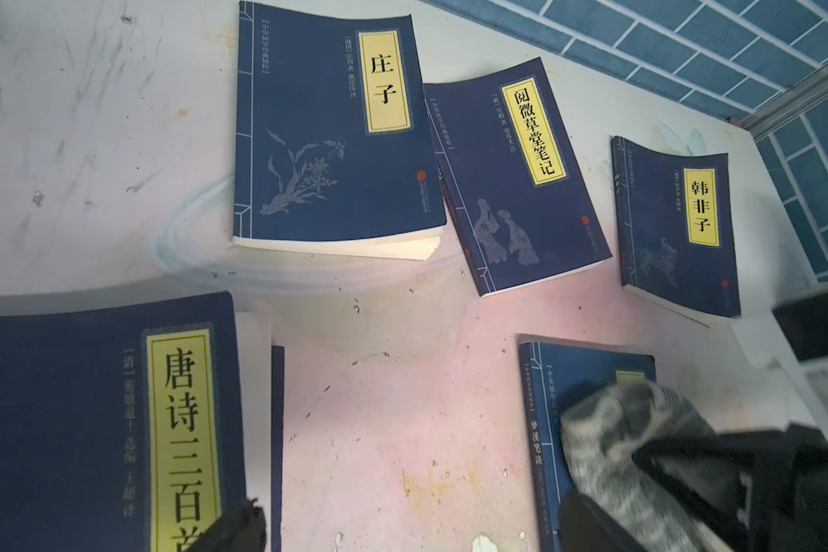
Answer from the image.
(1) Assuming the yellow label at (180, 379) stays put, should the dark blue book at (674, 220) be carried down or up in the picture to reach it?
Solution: Down.
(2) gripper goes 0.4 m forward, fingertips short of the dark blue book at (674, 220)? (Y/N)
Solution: N.
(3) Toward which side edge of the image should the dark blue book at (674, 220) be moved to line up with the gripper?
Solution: Left.
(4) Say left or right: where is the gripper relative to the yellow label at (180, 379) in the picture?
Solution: Right.
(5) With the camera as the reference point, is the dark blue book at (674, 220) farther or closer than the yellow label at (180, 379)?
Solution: Farther.
